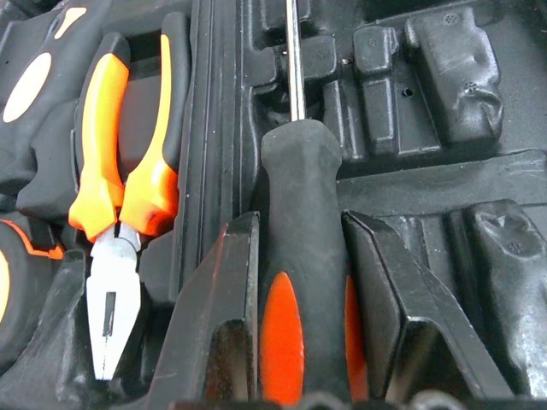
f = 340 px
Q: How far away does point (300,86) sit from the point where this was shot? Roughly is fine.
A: Approximately 12cm.
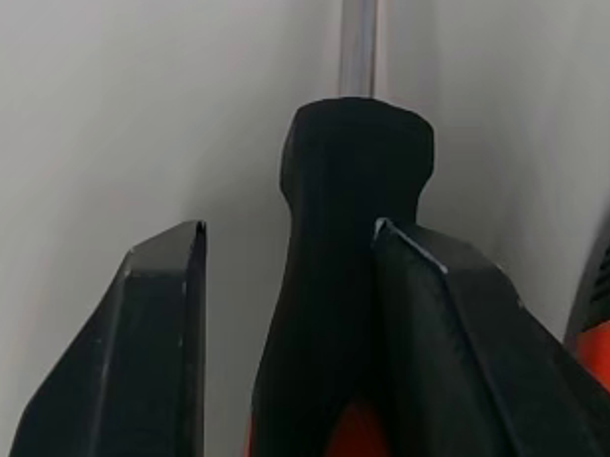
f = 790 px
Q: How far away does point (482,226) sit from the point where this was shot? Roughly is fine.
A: Approximately 12cm.
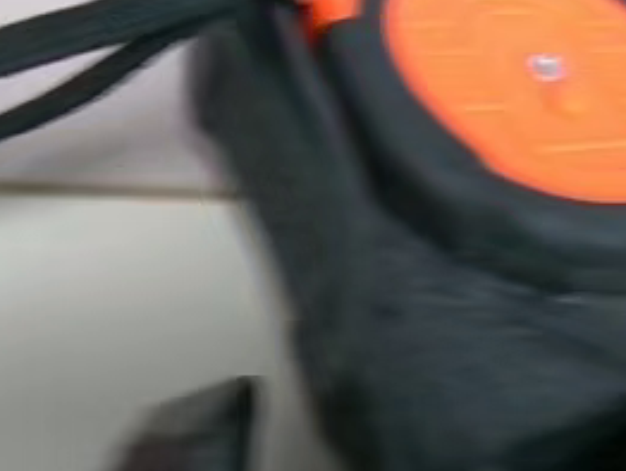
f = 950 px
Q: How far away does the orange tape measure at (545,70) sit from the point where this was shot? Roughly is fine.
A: Approximately 12cm.
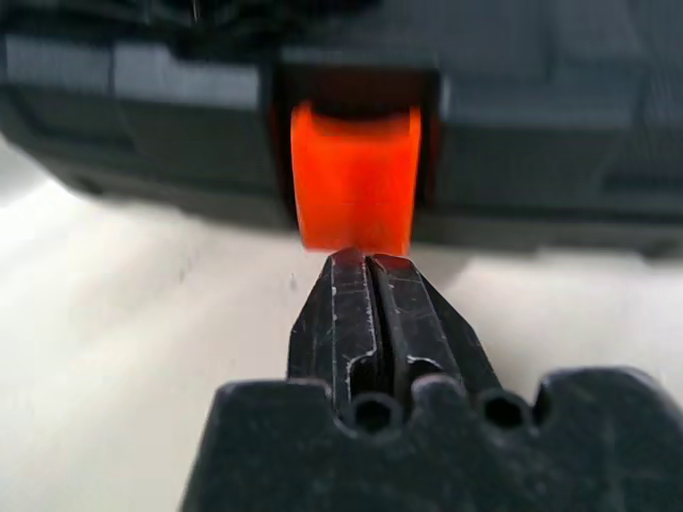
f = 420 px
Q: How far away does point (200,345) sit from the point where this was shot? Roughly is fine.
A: Approximately 12cm.
